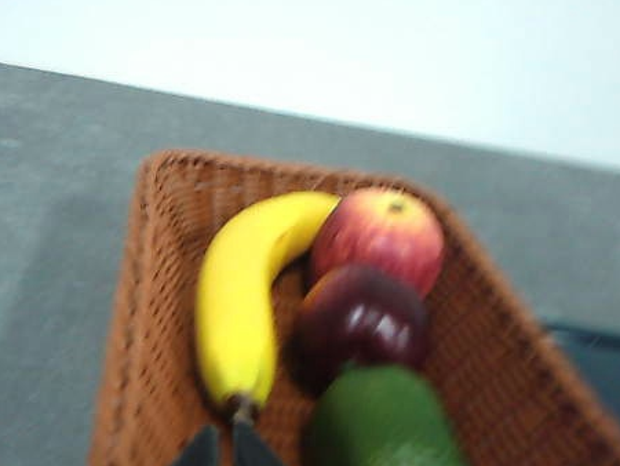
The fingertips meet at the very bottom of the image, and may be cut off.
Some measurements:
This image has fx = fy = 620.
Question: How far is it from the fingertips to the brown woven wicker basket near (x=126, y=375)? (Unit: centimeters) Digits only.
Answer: 10.4

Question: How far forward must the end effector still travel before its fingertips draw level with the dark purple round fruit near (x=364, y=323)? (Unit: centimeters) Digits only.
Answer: 14.9

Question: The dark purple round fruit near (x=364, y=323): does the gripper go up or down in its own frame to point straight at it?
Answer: down

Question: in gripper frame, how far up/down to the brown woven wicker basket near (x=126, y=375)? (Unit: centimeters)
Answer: down by 3.3

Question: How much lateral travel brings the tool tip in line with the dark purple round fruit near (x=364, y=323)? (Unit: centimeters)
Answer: right by 6.0

